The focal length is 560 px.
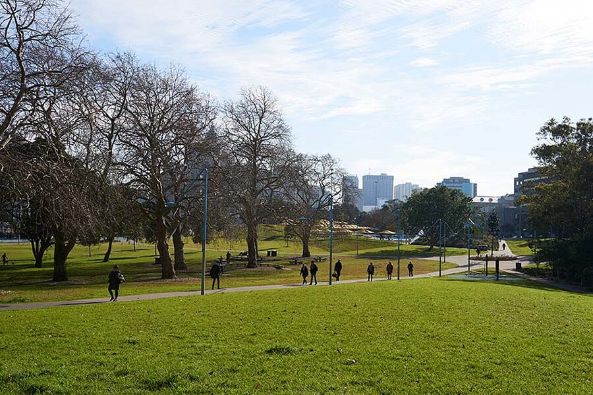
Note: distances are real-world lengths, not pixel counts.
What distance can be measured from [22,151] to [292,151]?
36.9 meters

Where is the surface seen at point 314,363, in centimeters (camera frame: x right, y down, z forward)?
(33, 307, 1034)

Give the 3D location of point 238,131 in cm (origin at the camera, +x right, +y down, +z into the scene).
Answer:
(-543, -618, 5269)

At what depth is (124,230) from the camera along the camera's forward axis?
50.4 meters

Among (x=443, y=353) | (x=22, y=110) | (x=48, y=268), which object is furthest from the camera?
(x=48, y=268)

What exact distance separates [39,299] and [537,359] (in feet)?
66.2

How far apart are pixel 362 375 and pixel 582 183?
50.0 m

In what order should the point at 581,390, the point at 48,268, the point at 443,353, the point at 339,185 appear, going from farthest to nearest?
the point at 339,185 > the point at 48,268 > the point at 443,353 > the point at 581,390

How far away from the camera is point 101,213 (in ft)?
81.5

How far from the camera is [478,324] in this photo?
48.7 ft

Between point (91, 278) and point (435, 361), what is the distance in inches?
1341

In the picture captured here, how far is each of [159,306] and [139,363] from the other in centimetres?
920

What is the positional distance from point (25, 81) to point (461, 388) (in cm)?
1798

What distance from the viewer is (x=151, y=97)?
3584cm

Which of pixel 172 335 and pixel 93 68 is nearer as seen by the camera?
pixel 172 335

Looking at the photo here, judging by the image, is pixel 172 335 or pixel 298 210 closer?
pixel 172 335

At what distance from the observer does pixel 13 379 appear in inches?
352

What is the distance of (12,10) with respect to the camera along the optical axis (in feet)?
62.5

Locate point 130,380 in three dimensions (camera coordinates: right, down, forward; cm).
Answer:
(-270, 299, 912)

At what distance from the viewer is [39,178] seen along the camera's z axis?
1891cm

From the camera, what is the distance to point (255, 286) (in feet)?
109

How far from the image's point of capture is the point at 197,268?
52000mm

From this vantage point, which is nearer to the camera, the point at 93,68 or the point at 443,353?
the point at 443,353
